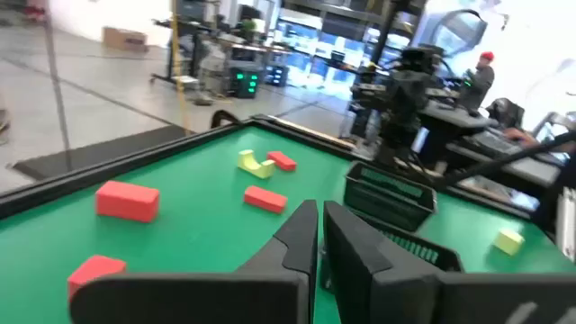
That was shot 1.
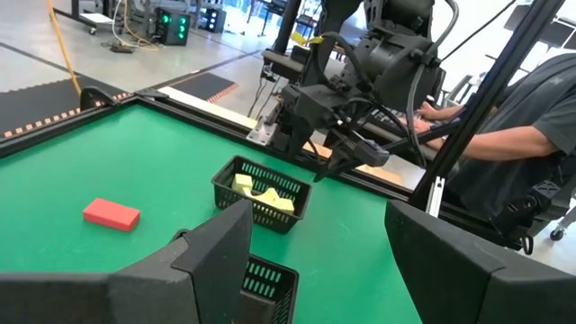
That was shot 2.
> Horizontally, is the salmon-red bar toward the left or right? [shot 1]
left
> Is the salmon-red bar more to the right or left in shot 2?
left
